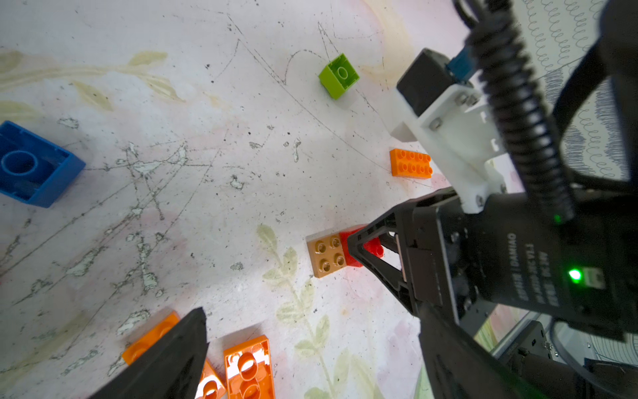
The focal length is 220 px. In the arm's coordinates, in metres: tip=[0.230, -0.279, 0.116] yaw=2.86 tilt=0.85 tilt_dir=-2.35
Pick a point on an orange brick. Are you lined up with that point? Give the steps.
Orange brick: at (410, 164)
Spot straight below the gripper: (254, 289)
Gap right in the image ≈ 0.187 m
Gap up in the image ≈ 0.131 m
Image right, in the arm's axes = (cos(yaw), sin(yaw)) = (cos(2.86), sin(2.86)) = (-0.961, 0.278)
Image up, in the arm's axes = (-sin(yaw), cos(yaw)) = (-0.278, -0.961)
Move = gap right * image right + gap up * image up = 0.187 * (-0.961, 0.278) + 0.131 * (-0.278, -0.961) = (-0.216, -0.074) m
Goal = tip + move = (0.230, -0.279) + (-0.216, -0.074) = (0.014, -0.353) m
Length of the move = sqrt((-0.216)^2 + (-0.074)^2) = 0.228 m
Lined up (within 0.02 m)? 0.228 >= 0.02, so no
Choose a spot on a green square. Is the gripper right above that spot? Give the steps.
Green square: at (337, 76)
Spot straight below the gripper: (254, 289)
Gap right in the image ≈ 0.071 m
Gap up in the image ≈ 0.201 m
Image right, in the arm's axes = (cos(yaw), sin(yaw)) = (cos(2.86), sin(2.86)) = (-0.961, 0.278)
Image up, in the arm's axes = (-sin(yaw), cos(yaw)) = (-0.278, -0.961)
Move = gap right * image right + gap up * image up = 0.071 * (-0.961, 0.278) + 0.201 * (-0.278, -0.961) = (-0.124, -0.173) m
Goal = tip + move = (0.230, -0.279) + (-0.124, -0.173) = (0.106, -0.452) m
Length of the move = sqrt((-0.124)^2 + (-0.173)^2) = 0.213 m
Lined up (within 0.02 m)? 0.213 >= 0.02, so no
